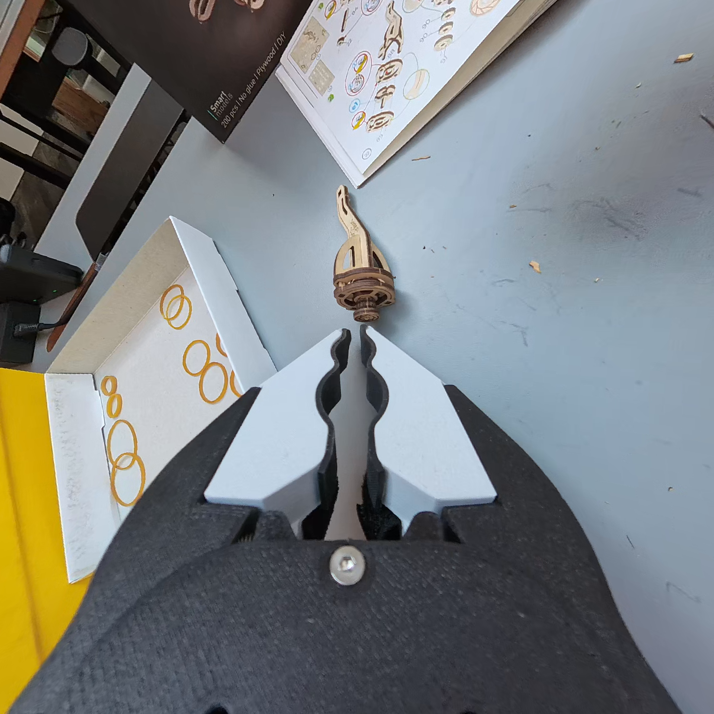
The distance between the lens and the spot at 464,199 is 15 cm.
The scene depth at the spot at 708,61 is 11 cm.
Looking through the camera, the spot at 132,52 is about 18 cm away.
